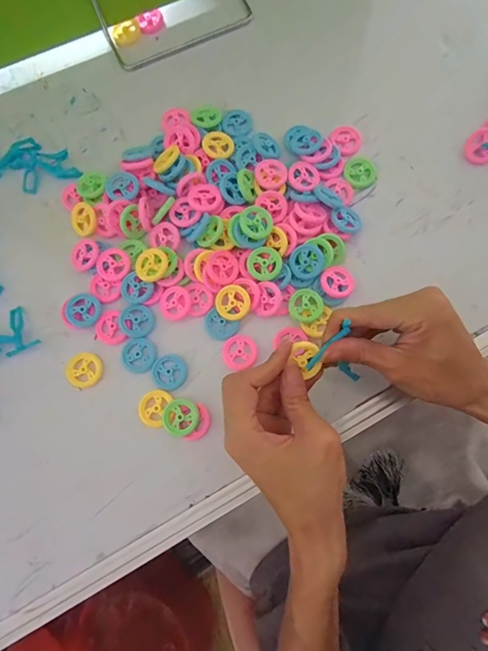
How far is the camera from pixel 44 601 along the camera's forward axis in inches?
11.23

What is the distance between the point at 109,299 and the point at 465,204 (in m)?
0.34

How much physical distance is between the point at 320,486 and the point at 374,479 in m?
0.21

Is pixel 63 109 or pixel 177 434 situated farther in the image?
pixel 63 109

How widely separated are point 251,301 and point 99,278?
0.451 feet

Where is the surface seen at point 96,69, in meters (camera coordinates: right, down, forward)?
(-0.152, -0.263, 0.383)

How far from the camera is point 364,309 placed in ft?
0.83

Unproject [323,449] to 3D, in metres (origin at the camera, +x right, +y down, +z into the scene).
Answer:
(0.049, 0.076, 0.227)

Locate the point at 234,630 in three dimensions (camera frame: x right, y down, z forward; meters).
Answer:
(-0.010, 0.348, 0.421)

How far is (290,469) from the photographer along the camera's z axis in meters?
0.22

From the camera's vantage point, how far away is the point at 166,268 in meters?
0.32

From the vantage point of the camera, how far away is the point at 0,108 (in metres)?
0.38

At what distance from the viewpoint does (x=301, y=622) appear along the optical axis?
0.24m

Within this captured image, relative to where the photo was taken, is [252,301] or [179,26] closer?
[252,301]

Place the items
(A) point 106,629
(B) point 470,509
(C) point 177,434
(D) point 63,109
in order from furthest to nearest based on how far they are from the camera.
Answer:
(A) point 106,629, (D) point 63,109, (B) point 470,509, (C) point 177,434

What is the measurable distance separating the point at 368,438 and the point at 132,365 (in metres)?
0.28

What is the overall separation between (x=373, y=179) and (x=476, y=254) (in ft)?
0.38

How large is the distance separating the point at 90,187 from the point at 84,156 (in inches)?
1.86

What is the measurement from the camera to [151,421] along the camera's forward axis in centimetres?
30.6

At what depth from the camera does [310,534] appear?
0.760ft

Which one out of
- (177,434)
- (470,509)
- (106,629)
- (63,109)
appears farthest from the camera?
(106,629)

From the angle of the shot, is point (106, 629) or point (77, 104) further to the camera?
point (106, 629)

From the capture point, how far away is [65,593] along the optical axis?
0.28 m
